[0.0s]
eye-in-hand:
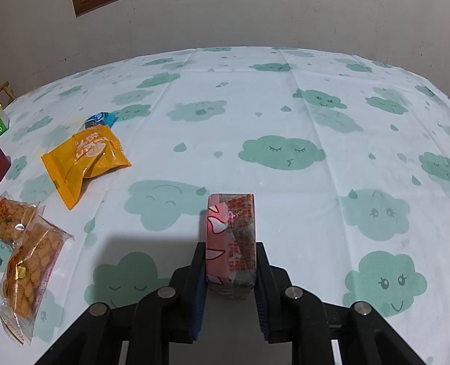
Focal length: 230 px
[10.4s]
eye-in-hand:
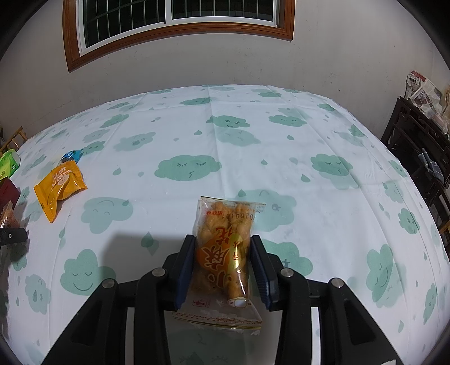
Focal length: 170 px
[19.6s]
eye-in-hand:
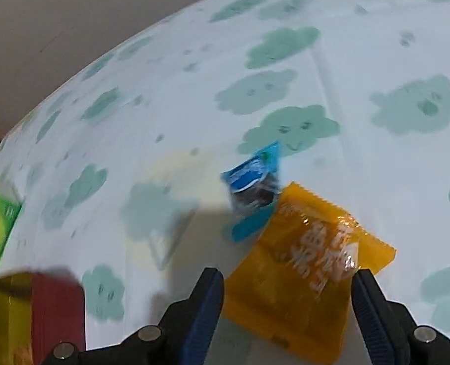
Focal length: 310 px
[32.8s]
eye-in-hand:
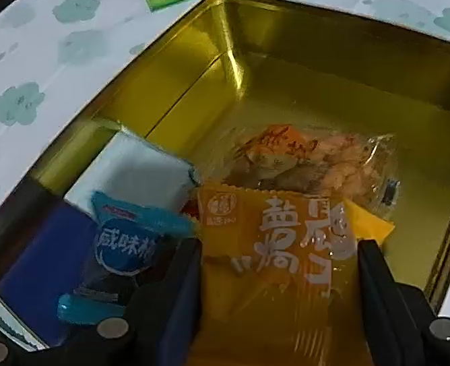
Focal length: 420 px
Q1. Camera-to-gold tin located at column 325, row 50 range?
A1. 8.9 inches

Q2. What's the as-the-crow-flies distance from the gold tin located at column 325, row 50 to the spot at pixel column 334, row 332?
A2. 6.9 inches

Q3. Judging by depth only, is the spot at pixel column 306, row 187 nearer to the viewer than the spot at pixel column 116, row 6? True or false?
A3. True

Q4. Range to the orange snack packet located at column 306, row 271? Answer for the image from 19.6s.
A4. 5.0 inches

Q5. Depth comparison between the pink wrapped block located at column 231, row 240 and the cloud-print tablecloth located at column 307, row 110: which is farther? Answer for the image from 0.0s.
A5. The cloud-print tablecloth

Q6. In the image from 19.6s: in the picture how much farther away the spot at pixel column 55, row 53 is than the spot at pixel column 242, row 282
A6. 38.1 inches

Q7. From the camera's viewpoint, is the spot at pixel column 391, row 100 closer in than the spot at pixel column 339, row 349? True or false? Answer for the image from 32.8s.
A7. False

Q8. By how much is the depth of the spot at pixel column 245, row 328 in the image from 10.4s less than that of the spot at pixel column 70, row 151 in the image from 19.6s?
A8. 10.5 inches

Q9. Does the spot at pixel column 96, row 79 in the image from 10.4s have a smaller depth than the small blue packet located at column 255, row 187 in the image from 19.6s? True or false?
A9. False

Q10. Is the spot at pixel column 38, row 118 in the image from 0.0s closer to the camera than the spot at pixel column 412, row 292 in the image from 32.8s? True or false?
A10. False

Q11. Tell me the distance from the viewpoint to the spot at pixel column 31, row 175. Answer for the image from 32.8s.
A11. 7.2 inches

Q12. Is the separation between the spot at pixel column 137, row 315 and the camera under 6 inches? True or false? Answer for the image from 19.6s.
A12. False

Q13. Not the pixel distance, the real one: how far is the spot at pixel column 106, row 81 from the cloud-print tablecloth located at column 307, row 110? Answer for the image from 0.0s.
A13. 14.2 inches

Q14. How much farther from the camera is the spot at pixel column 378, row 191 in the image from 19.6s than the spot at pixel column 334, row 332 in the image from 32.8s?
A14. 2.2 inches

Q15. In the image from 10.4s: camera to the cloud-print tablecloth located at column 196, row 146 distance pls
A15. 8.4 inches

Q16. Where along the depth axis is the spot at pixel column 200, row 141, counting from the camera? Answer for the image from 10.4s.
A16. 8.7 inches

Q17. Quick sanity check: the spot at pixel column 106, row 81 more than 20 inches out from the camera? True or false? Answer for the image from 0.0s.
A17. False

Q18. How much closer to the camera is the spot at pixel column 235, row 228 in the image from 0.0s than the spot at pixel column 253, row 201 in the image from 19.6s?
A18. 2.4 inches

